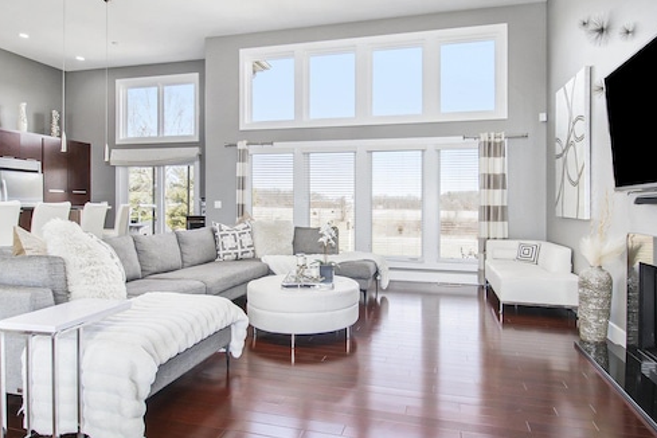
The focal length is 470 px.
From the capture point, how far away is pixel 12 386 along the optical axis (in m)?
2.14

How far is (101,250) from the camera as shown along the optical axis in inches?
114

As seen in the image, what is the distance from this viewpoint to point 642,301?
3143 mm

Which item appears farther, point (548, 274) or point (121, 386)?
point (548, 274)

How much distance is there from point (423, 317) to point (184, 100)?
20.7 ft

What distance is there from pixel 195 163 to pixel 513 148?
5.32m

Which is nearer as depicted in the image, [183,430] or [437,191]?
[183,430]

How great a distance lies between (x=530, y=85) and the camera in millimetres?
6331

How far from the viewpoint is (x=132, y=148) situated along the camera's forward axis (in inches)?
348

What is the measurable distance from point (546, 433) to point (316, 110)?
19.1 feet

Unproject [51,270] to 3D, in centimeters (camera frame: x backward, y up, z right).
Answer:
(-231, -26, -139)

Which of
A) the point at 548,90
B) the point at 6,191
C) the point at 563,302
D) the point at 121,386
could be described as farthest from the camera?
the point at 6,191

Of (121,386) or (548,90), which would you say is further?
(548,90)

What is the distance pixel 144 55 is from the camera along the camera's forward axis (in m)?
8.34

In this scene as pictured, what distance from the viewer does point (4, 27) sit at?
7.04m

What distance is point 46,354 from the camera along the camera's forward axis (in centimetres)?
201

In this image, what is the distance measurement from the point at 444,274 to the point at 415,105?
8.10 feet

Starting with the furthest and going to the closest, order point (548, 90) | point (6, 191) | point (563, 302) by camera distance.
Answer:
1. point (6, 191)
2. point (548, 90)
3. point (563, 302)

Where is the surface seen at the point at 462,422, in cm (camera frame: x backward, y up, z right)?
(-230, -102, 67)

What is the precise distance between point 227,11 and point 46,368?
5.80 m

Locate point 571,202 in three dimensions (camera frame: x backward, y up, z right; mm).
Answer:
(-4923, 169, 2536)

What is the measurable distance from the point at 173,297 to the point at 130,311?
0.36 meters

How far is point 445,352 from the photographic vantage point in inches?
136
